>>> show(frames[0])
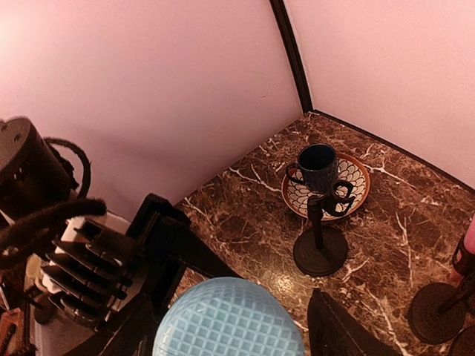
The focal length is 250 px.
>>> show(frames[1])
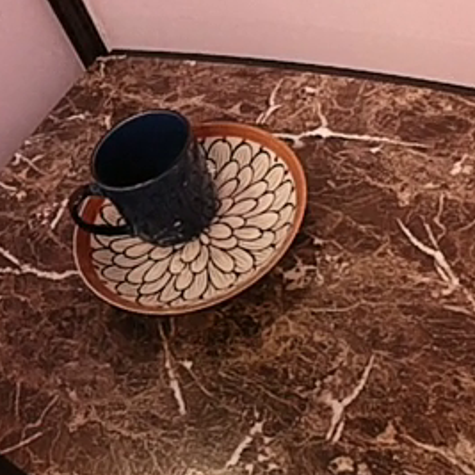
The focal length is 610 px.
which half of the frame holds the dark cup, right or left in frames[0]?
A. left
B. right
B.
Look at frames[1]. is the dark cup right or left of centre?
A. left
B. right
A.
